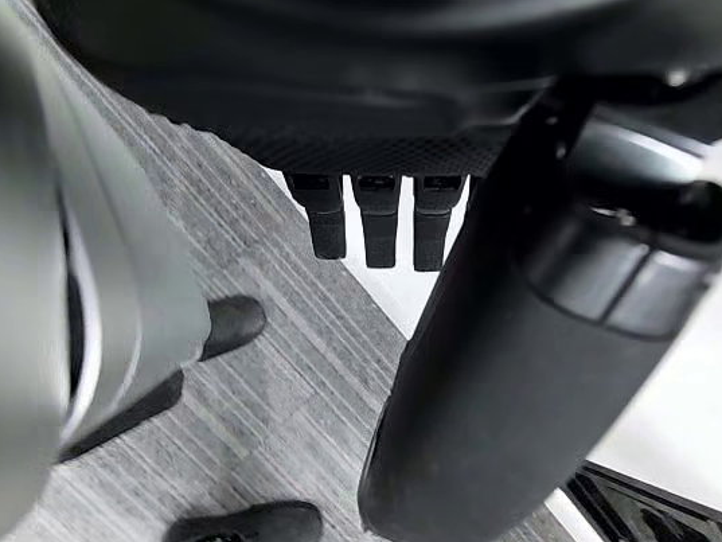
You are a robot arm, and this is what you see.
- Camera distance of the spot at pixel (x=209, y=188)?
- approximately 0.568 m
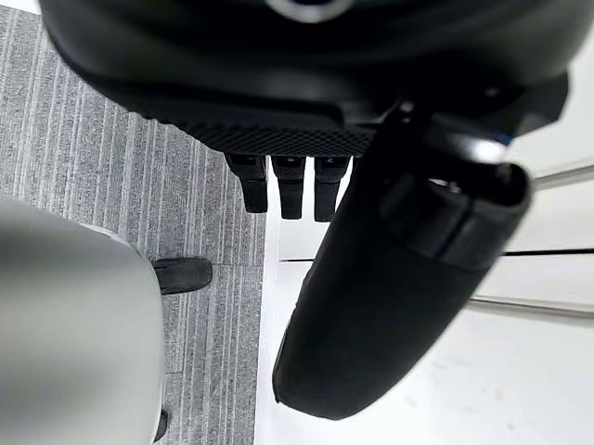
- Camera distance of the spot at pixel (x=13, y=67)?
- approximately 0.472 m
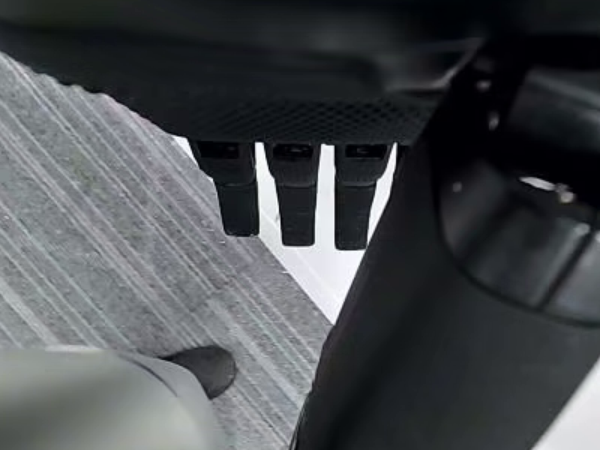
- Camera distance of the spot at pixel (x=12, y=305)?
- approximately 0.545 m
